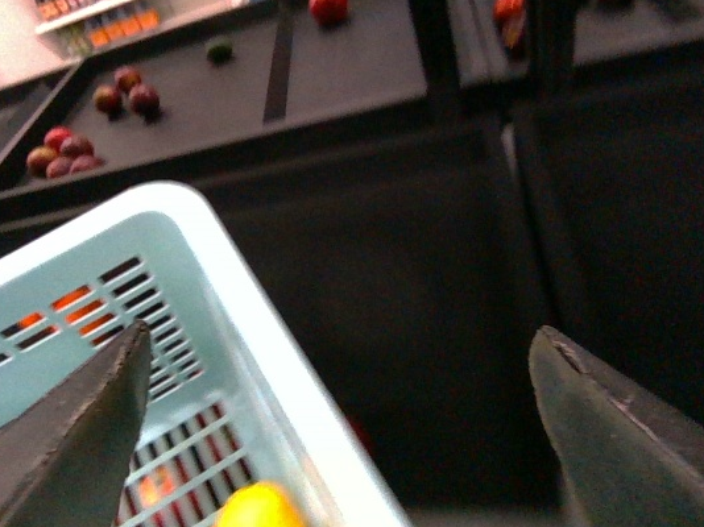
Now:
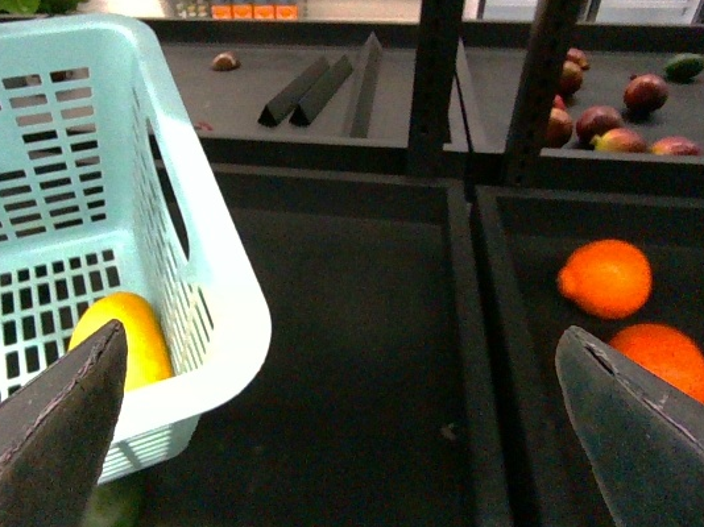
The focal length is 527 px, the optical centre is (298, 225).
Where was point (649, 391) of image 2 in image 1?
on the gripper
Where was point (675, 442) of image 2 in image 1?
on the gripper
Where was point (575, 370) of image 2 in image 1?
on the gripper
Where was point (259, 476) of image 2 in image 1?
out of view
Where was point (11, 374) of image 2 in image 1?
out of view
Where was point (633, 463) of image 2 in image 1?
on the gripper
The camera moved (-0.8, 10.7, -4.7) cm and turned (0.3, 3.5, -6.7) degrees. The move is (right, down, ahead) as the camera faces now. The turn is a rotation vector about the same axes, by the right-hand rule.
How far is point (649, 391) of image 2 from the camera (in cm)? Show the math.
In image 1: it moves with the camera, so can't triangulate
Depth by eye ≈ 7.9 cm
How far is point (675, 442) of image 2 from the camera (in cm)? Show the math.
In image 1: it moves with the camera, so can't triangulate
Depth by eye ≈ 7.2 cm
